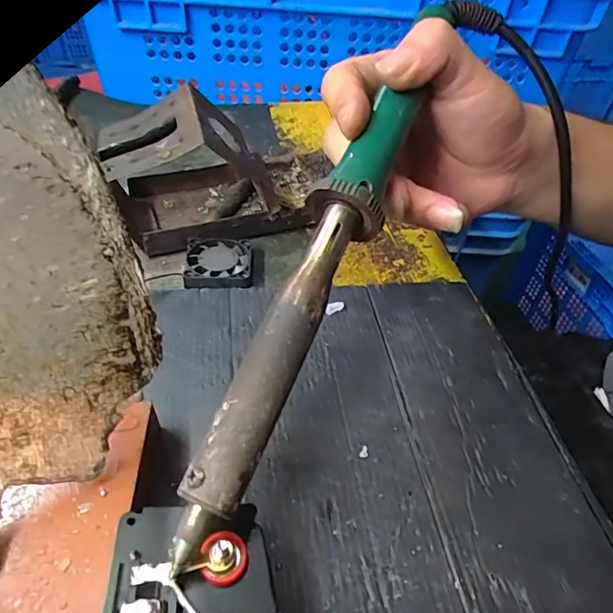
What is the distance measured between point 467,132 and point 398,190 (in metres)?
0.052

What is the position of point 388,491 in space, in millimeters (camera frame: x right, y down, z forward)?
(35, 80, 207)

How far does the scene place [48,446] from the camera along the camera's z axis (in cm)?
17.3

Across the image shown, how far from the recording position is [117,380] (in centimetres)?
18.2

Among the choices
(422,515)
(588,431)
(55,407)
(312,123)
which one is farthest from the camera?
(312,123)

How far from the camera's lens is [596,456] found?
320 millimetres

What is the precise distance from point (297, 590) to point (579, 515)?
12.2 cm

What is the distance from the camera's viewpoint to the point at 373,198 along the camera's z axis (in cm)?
18.8

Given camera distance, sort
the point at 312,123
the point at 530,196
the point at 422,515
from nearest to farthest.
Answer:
the point at 422,515 → the point at 530,196 → the point at 312,123

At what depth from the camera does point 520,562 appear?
18.9 cm

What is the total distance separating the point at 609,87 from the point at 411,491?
2.415m

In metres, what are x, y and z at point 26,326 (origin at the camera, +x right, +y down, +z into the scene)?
(-0.091, 0.007, 0.156)

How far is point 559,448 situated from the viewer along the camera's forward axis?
0.749 feet

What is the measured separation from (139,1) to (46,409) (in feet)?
1.577

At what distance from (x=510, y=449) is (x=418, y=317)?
3.47 inches

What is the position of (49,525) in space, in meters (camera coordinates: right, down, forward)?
(-0.091, 0.077, 0.170)

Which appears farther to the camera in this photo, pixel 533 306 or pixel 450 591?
pixel 533 306

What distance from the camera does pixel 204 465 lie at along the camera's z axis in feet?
0.505

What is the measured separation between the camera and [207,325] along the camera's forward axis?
269 millimetres

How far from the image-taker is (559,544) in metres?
0.194

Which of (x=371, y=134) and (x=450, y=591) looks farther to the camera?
(x=371, y=134)

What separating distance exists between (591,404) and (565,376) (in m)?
0.045

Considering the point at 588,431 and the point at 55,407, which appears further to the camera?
the point at 588,431
